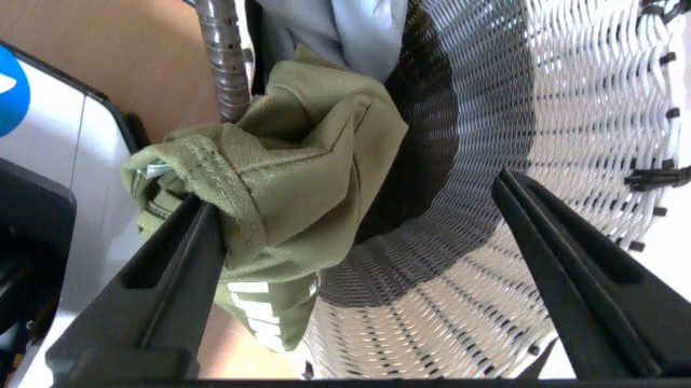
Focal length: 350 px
(1) From where the camera stands, is the spot at [411, 182] or the spot at [534, 52] closer?
Solution: the spot at [534, 52]
(2) Less than 61 centimeters from the camera: is that where the spot at [627, 59] is?
Solution: yep
(3) I'm wondering how far the spot at [627, 59] is from the spot at [546, 69]. Use centimeters. A rough figure will do.
Solution: 9 centimeters
(4) From where the camera sits, does the spot at [632, 68] lie nearer than the spot at [546, 69]?
Solution: yep
(5) how about the spot at [103, 222], is it farther than 30 centimeters from the camera
Solution: yep
